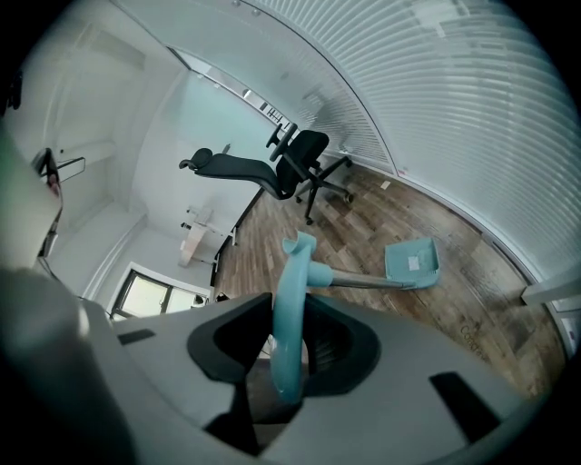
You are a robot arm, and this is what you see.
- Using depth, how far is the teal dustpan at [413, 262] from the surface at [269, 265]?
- About 1.26 m.
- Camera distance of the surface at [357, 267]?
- About 0.74 m.
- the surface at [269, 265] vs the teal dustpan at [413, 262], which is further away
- The surface at [269, 265].
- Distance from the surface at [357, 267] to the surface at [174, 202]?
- About 3.30 m.
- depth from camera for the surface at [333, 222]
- About 1.03 m.
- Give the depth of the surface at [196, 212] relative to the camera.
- About 2.59 m.
